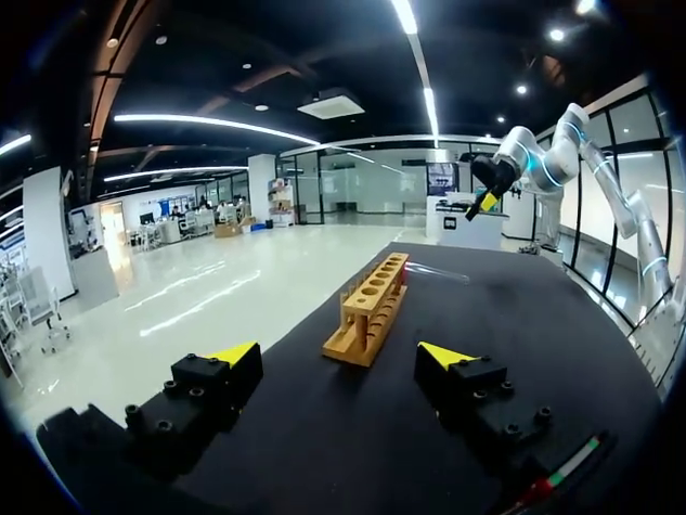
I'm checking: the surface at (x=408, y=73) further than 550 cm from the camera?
No.
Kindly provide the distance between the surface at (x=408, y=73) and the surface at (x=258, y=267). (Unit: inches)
approx 151.0 in
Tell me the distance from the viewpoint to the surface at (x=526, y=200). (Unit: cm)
The surface at (x=526, y=200) sits about 356.7 cm away.
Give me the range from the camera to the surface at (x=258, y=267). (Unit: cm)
352.3 cm or so.
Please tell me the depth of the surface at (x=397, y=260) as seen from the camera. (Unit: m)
The camera is 0.442 m from the surface at (x=397, y=260).
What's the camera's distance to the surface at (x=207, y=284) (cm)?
That's 284.6 cm.
